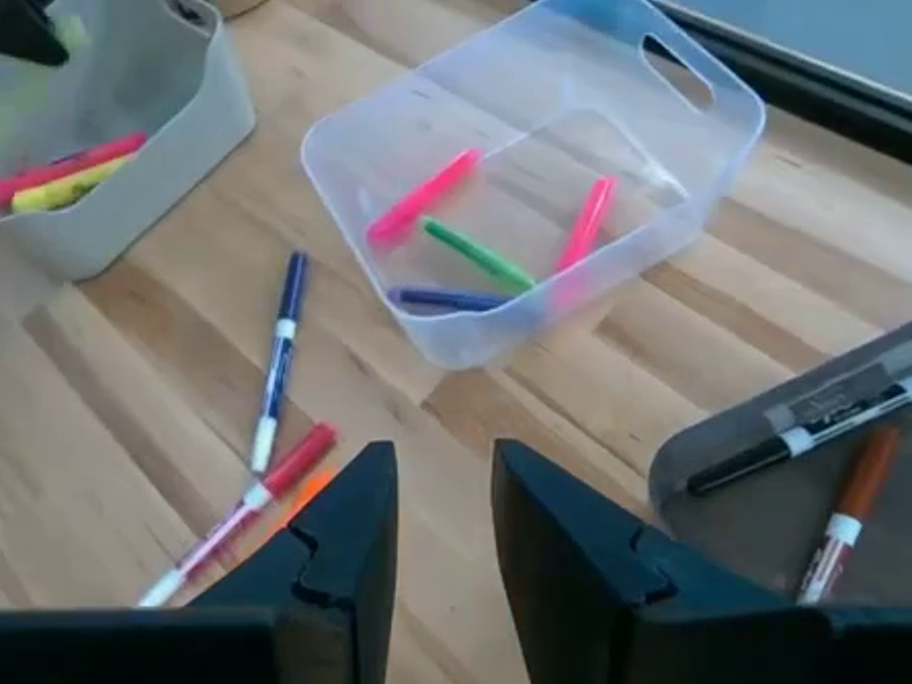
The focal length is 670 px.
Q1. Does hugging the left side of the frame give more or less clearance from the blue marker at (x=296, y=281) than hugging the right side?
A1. Less

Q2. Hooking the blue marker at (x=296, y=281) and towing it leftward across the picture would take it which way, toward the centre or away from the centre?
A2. Away from the centre

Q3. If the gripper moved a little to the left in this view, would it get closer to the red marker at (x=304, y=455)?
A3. Yes

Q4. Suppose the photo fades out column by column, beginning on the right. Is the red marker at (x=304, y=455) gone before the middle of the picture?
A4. No

